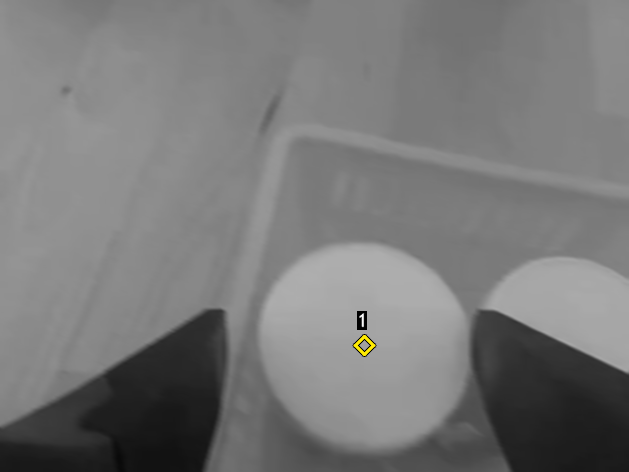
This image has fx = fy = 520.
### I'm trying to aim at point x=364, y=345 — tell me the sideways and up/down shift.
right 3 mm / up 2 mm

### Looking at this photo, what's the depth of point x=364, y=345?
approximately 106 mm

